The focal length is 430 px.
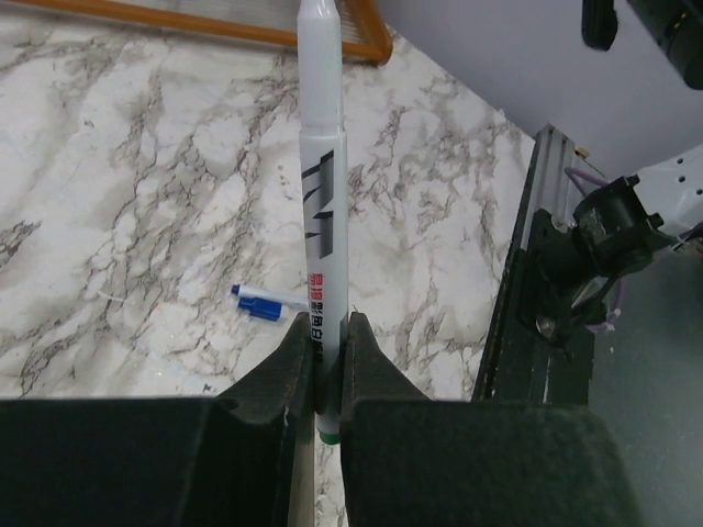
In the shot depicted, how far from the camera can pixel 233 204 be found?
15.18 inches

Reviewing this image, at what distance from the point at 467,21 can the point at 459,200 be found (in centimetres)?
31.2

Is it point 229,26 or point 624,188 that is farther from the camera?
point 229,26

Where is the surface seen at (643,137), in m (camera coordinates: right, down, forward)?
(0.458, -0.209, 0.678)

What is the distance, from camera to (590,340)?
51.7cm

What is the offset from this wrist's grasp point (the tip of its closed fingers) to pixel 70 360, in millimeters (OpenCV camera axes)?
(-178, 41, 128)

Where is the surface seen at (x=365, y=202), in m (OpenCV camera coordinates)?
(0.011, -0.070, 0.459)

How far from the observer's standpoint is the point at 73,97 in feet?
1.191

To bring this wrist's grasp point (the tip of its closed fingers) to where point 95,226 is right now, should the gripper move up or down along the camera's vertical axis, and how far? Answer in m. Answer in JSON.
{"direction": "up", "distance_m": 0.051}

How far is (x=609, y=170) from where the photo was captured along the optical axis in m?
0.737

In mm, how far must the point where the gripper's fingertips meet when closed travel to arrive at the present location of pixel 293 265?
241

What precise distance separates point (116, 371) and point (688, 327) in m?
0.737

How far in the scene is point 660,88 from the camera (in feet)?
2.034

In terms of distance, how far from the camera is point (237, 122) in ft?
1.415

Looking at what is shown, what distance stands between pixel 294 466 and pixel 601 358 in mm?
545

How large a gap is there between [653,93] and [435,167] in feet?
1.223

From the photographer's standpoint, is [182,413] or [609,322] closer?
[182,413]

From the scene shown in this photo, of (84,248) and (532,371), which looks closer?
(84,248)

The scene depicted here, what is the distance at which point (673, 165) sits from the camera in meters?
0.391

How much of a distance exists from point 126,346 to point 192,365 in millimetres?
46

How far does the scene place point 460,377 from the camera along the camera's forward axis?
0.411 meters

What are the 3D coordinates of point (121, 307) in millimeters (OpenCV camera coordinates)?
(-167, 28, 305)

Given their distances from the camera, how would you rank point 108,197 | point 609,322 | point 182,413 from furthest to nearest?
point 609,322 → point 108,197 → point 182,413

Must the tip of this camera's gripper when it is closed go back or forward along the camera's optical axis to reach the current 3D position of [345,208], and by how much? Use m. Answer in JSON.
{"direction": "back", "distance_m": 0.053}

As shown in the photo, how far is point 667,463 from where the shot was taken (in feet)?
1.567

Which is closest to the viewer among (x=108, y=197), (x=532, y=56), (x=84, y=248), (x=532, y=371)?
(x=84, y=248)

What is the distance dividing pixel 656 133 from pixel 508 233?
34.5cm
